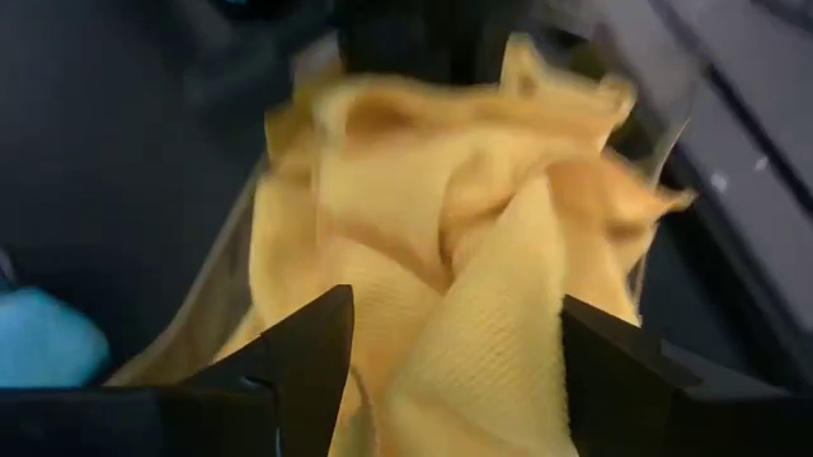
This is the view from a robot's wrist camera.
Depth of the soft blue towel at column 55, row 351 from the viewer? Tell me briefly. The soft blue towel at column 55, row 351 sits about 14.4 cm away.
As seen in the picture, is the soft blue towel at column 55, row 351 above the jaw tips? No.
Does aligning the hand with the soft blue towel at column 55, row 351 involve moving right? No.
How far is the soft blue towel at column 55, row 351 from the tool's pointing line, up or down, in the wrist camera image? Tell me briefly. Just 3.4 cm down.
